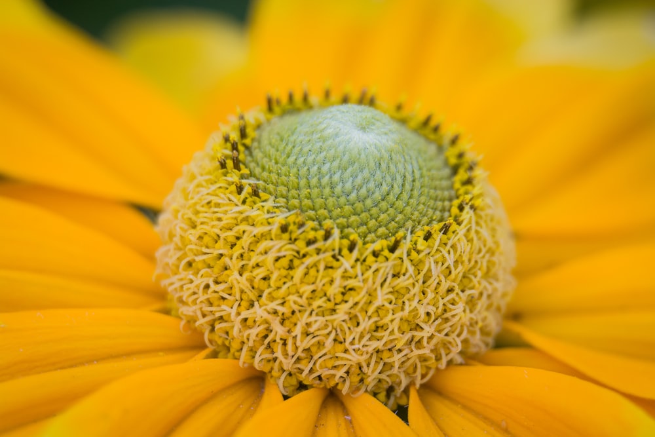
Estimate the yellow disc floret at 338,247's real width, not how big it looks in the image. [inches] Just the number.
0.8
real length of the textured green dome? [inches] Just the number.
0.5
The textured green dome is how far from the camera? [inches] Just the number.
2.3
